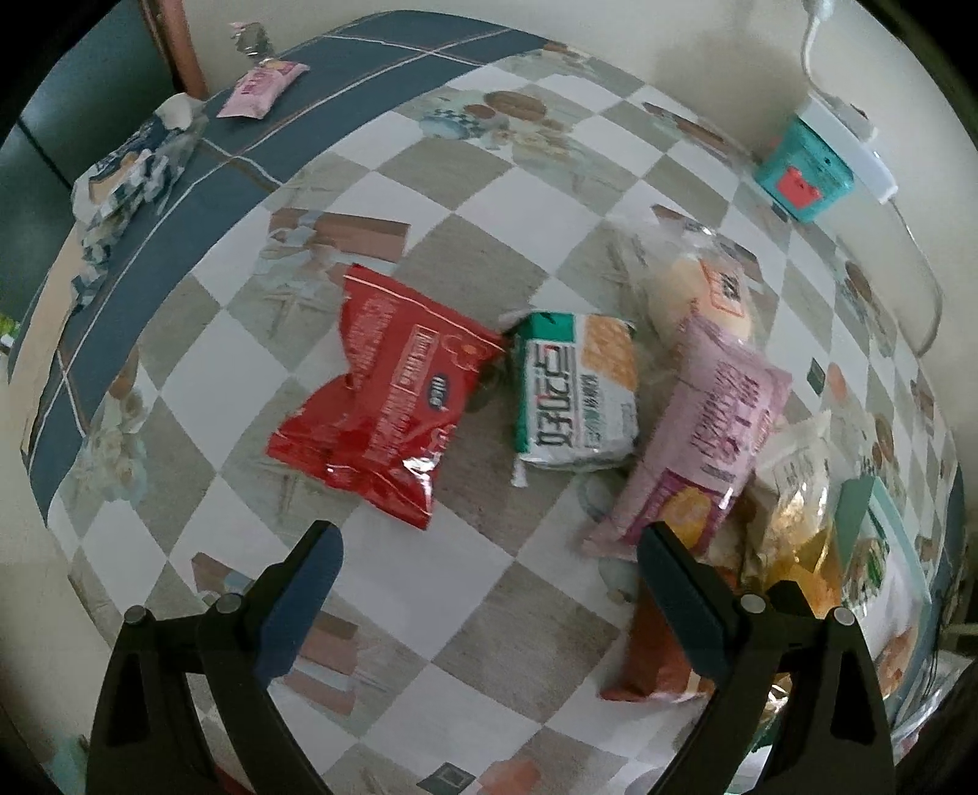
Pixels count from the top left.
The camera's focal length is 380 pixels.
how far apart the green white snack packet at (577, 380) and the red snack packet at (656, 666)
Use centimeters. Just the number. 13
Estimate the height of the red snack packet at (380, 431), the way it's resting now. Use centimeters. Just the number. 4
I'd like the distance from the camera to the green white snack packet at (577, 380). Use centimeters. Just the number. 14
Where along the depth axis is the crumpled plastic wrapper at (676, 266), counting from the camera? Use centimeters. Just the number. 15
